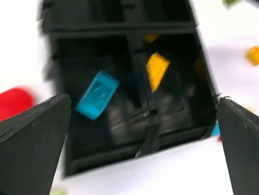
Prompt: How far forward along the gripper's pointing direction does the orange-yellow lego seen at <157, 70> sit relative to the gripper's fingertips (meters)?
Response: 0.211 m

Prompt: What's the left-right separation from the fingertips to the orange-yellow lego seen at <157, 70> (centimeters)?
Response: right by 1.1 cm

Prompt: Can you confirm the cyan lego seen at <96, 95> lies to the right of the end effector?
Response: no

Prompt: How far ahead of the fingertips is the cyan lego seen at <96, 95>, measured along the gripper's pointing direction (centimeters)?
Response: 13.3 cm

